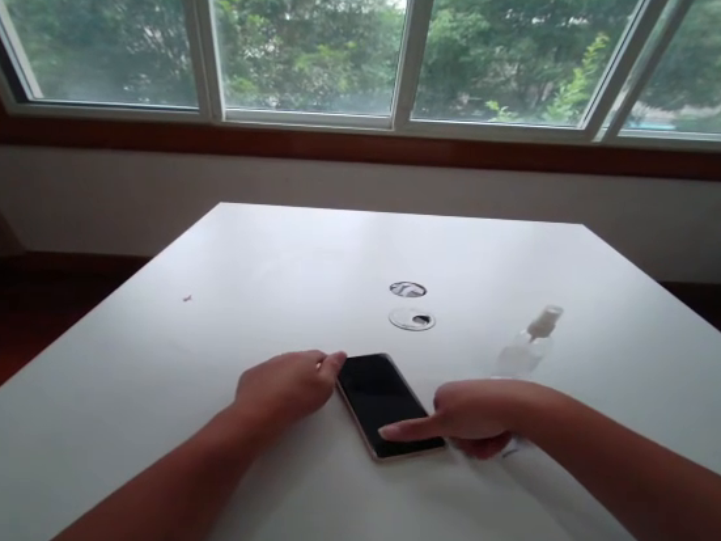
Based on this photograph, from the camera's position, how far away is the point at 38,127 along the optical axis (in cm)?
163.9

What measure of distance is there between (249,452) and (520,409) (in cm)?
21.0

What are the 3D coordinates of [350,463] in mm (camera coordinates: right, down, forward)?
(-9, 231, 343)

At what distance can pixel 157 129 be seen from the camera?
1905 mm

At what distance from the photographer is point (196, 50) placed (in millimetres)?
1454

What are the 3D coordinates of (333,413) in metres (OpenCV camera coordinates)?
(-0.027, 0.193, 0.395)

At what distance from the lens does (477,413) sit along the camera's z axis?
31.7cm

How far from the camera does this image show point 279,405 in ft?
1.05

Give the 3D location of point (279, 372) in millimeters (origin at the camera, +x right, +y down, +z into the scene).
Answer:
(-75, 126, 363)

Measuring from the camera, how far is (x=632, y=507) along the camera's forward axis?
0.25 metres

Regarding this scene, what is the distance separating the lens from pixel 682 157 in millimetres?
2130

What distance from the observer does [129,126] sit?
6.008 ft

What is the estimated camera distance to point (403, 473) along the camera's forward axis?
0.34 metres
